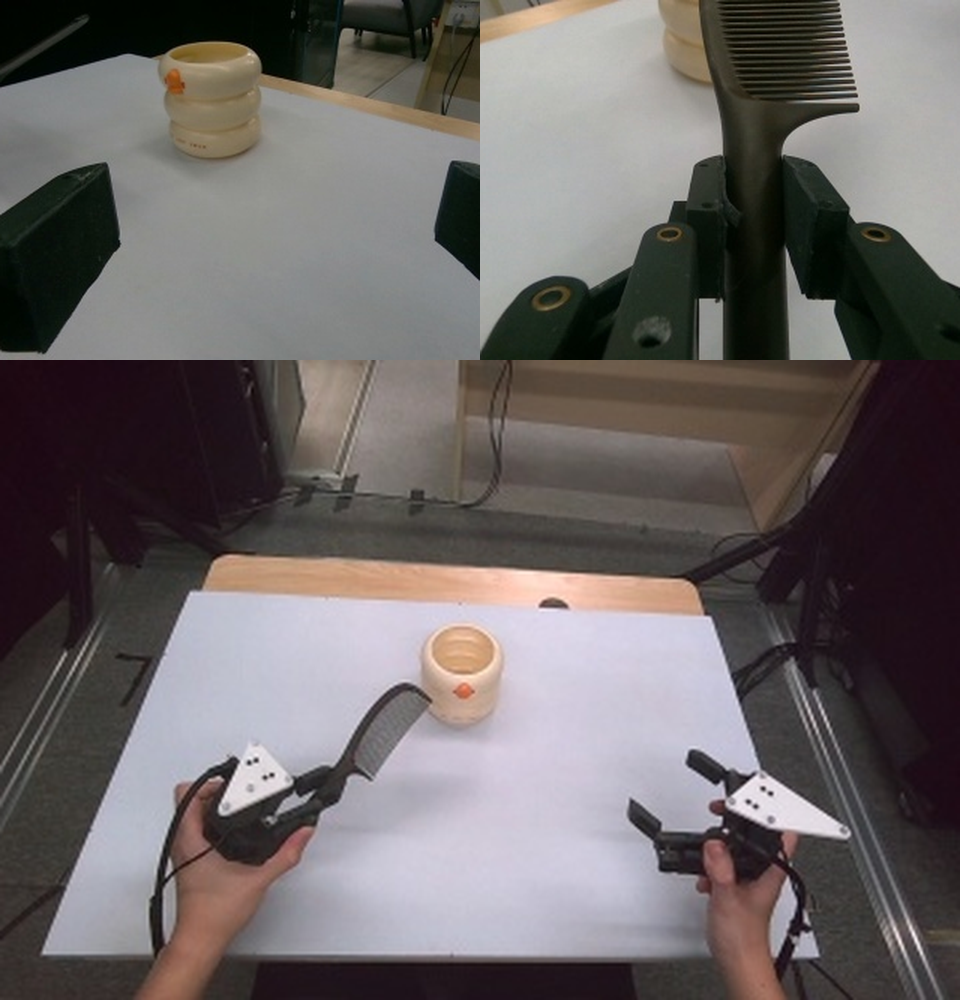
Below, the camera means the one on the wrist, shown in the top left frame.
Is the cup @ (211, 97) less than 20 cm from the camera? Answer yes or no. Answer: no
